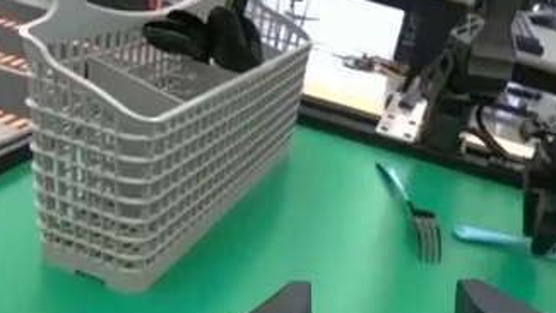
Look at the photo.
Of point column 173, row 106 and point column 430, row 29, the one farther from the camera is point column 430, row 29.
Point column 500, row 235 and point column 278, row 60 are 28 centimeters apart.
Measured from the camera, point column 278, row 60 is 51 centimeters away.
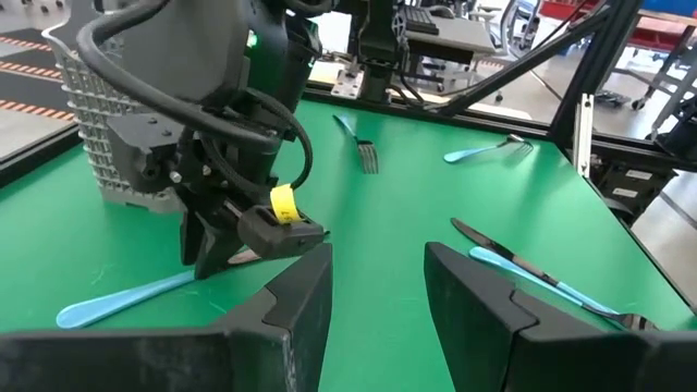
Of point column 627, row 32 and point column 89, row 156, the one farther from the camera is point column 627, row 32.
Point column 667, row 19 and point column 191, row 321 are 421 centimeters apart.
Measured from the camera, point column 102, row 276 is 30 centimeters away.
